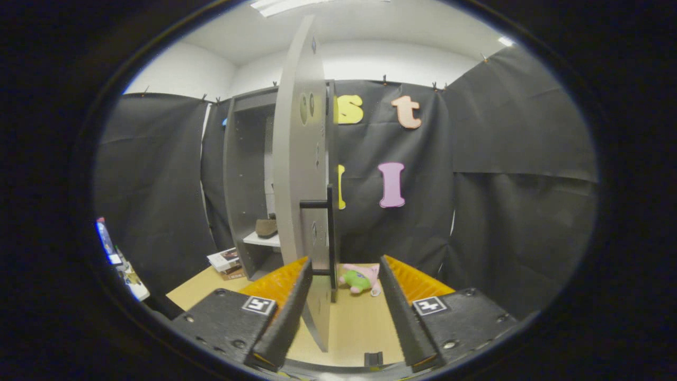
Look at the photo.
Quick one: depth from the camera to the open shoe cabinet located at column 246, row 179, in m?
0.267 m

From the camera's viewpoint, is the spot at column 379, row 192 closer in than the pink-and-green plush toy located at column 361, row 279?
No

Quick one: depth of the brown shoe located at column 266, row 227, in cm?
24.9 cm

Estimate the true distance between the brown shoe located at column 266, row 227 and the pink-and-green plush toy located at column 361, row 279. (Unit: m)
0.200 m

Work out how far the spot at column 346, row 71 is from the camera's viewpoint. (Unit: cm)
42.6 cm

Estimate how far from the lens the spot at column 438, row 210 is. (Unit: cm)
43.4 cm

